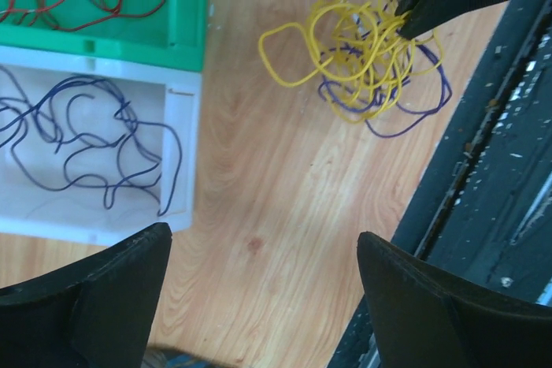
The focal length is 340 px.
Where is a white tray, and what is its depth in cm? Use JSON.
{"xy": [179, 169], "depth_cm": 25.4}
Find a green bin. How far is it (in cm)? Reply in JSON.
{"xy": [187, 40], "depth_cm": 23.1}
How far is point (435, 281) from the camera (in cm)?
8.8
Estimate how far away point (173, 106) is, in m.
0.237
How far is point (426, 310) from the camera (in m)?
0.085
